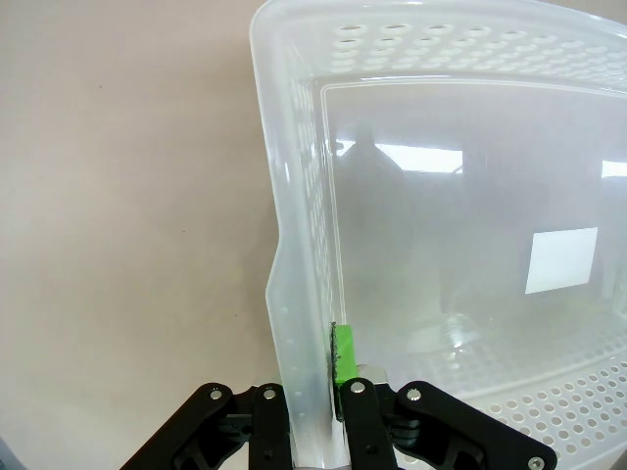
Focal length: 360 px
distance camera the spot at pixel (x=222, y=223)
Approximately 0.170 meters.
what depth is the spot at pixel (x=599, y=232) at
It's roughly 0.159 meters from the lens.
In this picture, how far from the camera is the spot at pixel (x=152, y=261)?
Approximately 0.180 meters.
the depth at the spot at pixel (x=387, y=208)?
It's about 0.161 meters away.
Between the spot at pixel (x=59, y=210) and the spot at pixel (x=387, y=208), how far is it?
Roughly 0.186 meters in a straight line.
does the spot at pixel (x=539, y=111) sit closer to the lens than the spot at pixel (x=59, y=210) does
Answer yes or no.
Yes
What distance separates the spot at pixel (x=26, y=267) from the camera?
Maybe 0.190 meters.
